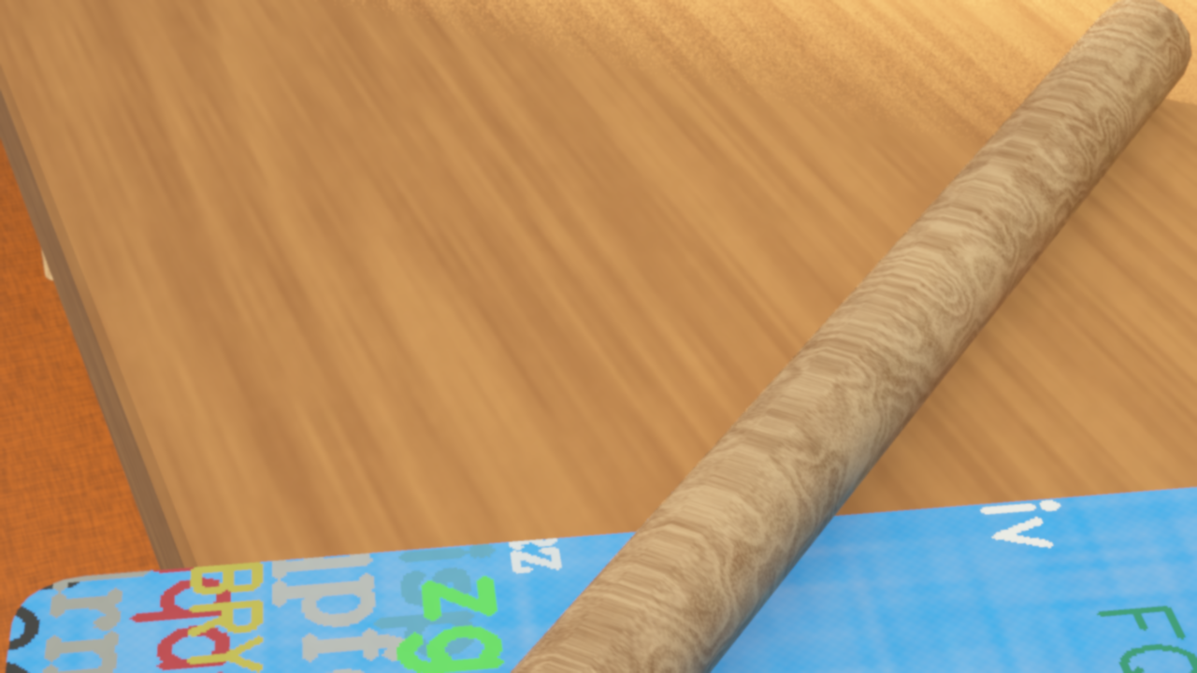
> In three-dimensional space, how far apart are the spot at x=689, y=491 and the spot at x=823, y=169, in centimetres?
Just about 16.7 cm.
> Distance, the spot at x=260, y=451 to the spot at x=600, y=637, in centimetres?
Straight line: 11.4 cm.
> the spot at x=689, y=491 or the spot at x=556, y=389 nearer to camera
Pretty sure it's the spot at x=689, y=491.
> distance the spot at x=1146, y=106 and the spot at x=556, y=389
In centimetres, please.
Estimated: 16.6 cm.
> For my depth test, please say which of the spot at x=823, y=169 and the spot at x=260, y=451 is the farther object.
It's the spot at x=823, y=169.
> Seen from the camera, which is farther off, the spot at x=600, y=637 or the spot at x=1146, y=106?
Farther: the spot at x=1146, y=106
> what depth is the spot at x=959, y=160 at
In centimetres, please.
Around 56.1 cm.
